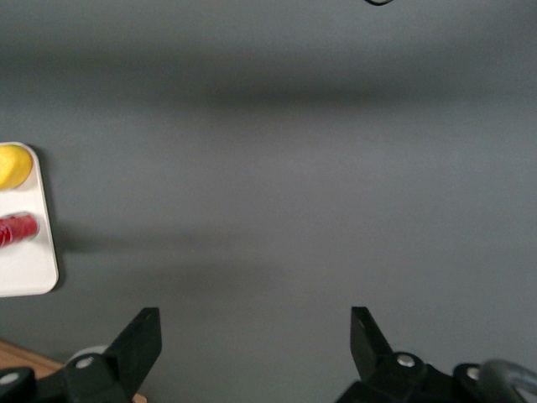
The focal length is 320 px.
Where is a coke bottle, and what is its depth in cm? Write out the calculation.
Pixel: (16, 229)
Edge pixels: (13, 215), (20, 241)
Size in the image = sqrt((20 - 13)^2 + (241 - 215)^2) = 27 px
Physical size ≈ 4.5 cm
Depth = focal length * physical size / size in the image = 320 * 4.5 / 27 = 53.3 cm
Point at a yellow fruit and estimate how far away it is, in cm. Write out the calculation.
Pixel: (14, 164)
Edge pixels: (16, 145), (16, 186)
Size in the image = 186 - 145 = 41 px
Physical size ≈ 6.9 cm
Depth = focal length * physical size / size in the image = 320 * 6.9 / 41 = 53.9 cm
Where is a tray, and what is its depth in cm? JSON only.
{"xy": [28, 274], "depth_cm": 57.9}
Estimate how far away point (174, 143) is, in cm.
55.4
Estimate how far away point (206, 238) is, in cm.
57.4
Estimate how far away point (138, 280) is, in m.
0.58
